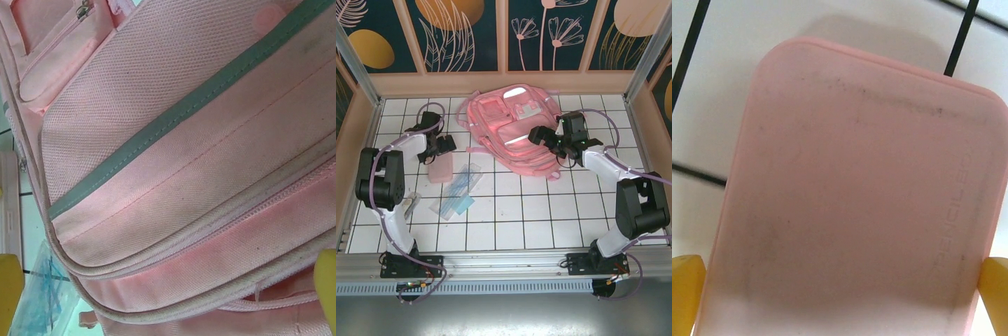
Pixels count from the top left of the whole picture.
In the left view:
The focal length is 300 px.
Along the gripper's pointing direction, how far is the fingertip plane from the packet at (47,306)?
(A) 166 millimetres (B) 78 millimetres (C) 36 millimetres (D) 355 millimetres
(A)
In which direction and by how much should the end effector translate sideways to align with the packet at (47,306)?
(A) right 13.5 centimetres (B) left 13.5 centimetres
(B)
